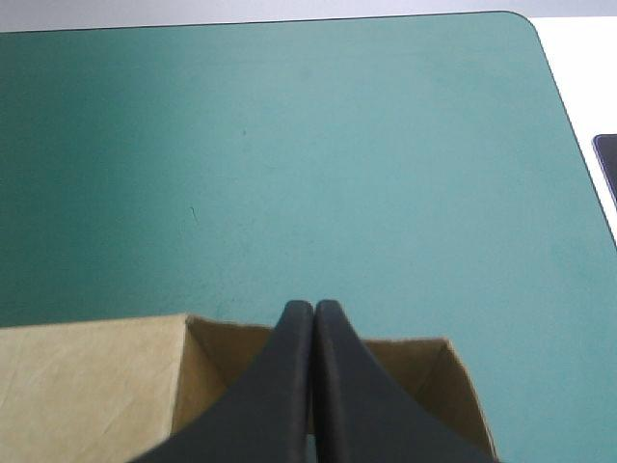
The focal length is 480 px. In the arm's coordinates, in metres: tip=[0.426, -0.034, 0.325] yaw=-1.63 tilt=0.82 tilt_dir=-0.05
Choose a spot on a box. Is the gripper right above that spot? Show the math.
Box: at (87, 377)
Going straight down, the gripper lands at: (306, 406)
Error right in the picture ≈ -0.082 m
Error up in the picture ≈ -0.004 m
Picture right, in the arm's axes = (cos(yaw), sin(yaw)) = (cos(-1.63), sin(-1.63)) = (-0.059, -0.998)
Picture up, in the arm's axes = (-sin(yaw), cos(yaw)) = (0.998, -0.059)
Move = error right × picture right + error up × picture up = -0.082 × (-0.059, -0.998) + (-0.004) × (0.998, -0.059) = (0.001, 0.082) m
New position = tip + move = (0.426, -0.034) + (0.001, 0.082) = (0.427, 0.048) m
Distance to move = √(0.001² + 0.082²) = 0.082 m
Lined up (within 0.02 m)? 0.082 ≥ 0.02, so no
